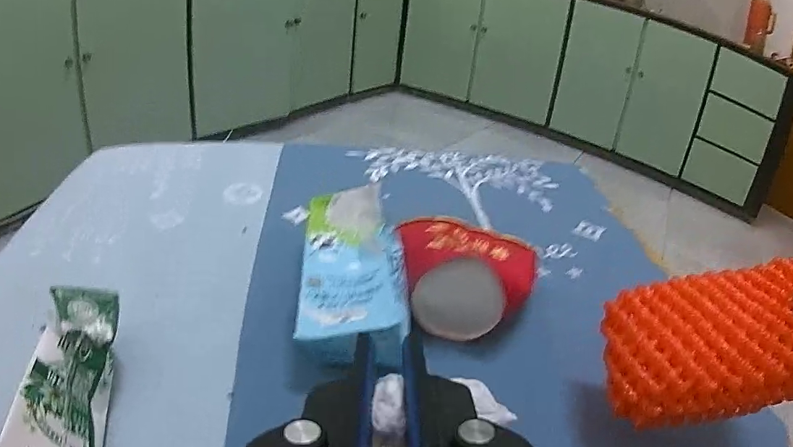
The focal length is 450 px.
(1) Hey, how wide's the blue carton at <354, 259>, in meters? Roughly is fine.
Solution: 0.06m.
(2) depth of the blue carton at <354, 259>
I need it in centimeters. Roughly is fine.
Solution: 24cm.
